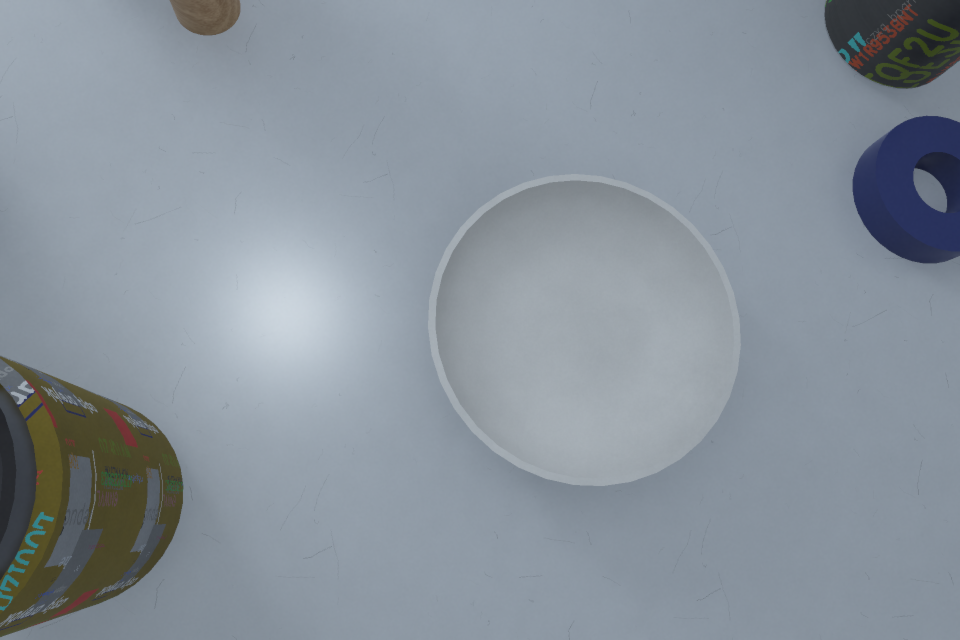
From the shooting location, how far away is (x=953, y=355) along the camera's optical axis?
0.376 metres

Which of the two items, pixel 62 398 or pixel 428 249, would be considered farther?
pixel 428 249

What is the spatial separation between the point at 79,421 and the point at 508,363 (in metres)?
0.178

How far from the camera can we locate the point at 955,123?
385 mm

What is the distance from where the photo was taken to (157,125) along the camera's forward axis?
13.92 inches

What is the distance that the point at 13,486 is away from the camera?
0.176 meters

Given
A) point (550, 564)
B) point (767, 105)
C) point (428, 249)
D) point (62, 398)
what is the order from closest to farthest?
point (62, 398), point (550, 564), point (428, 249), point (767, 105)

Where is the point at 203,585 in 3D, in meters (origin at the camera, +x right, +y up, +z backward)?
(-0.111, -0.106, -0.311)

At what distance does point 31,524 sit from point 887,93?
1.393 feet

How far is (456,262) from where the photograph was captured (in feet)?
1.087

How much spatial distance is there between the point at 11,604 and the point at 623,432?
231mm

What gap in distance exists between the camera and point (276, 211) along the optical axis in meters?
0.351

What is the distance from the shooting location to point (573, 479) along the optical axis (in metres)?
0.309

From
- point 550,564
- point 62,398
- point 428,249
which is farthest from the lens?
point 428,249

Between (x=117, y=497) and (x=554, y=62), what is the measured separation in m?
0.279

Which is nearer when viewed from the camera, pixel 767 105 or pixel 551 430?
pixel 551 430

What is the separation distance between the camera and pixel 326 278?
347 mm

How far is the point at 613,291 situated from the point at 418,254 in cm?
9.1

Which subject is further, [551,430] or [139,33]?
[139,33]

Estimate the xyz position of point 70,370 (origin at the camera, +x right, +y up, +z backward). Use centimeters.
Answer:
(-17.1, -2.1, -32.4)

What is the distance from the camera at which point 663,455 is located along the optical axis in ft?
1.046

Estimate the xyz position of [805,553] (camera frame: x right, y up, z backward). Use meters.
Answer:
(0.144, -0.104, -0.344)

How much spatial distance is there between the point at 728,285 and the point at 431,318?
0.130m
